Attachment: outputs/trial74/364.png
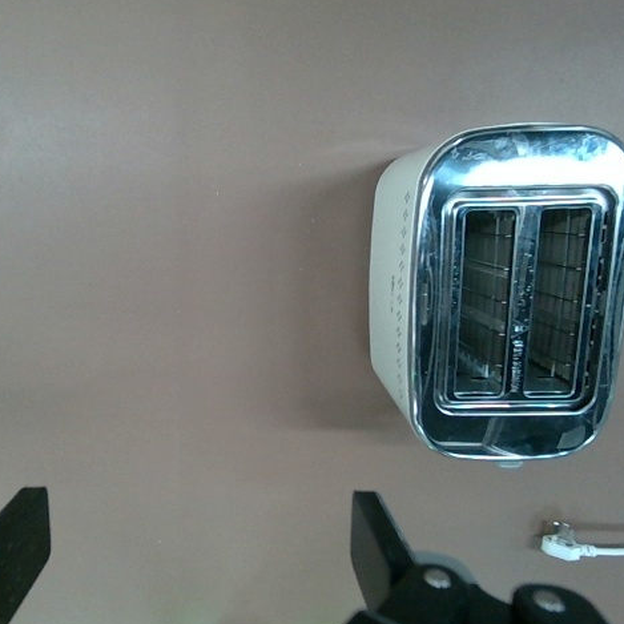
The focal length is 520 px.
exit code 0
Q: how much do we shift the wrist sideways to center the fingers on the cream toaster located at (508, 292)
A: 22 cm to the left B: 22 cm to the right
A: B: 22 cm to the right
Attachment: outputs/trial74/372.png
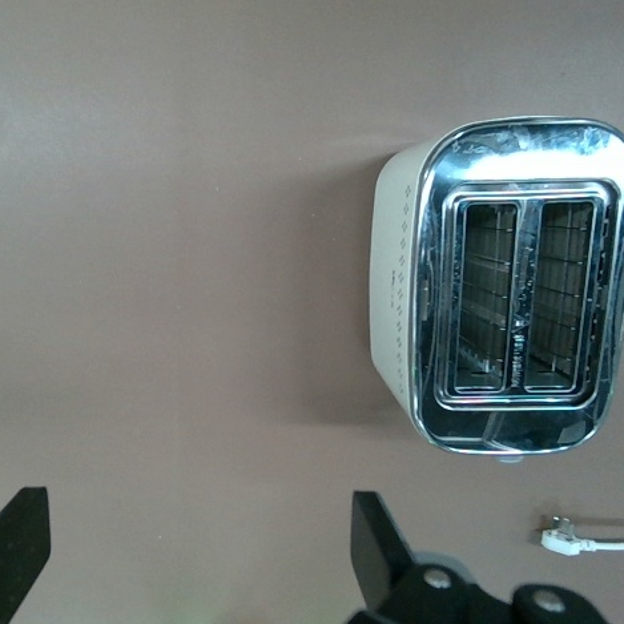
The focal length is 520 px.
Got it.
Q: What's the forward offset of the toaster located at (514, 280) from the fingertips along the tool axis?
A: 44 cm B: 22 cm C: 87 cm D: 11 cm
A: B: 22 cm
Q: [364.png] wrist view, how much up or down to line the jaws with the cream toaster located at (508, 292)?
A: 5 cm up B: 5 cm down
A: A: 5 cm up
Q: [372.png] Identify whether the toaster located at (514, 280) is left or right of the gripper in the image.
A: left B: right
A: B: right
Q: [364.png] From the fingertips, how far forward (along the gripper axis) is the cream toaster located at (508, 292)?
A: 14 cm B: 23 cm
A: B: 23 cm
